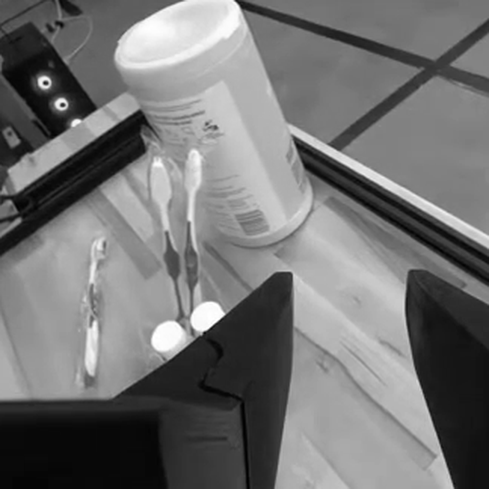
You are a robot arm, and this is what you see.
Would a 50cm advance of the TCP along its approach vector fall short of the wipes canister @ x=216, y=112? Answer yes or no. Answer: No.
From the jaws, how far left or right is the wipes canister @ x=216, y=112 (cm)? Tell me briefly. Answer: It's 8.3cm to the left.
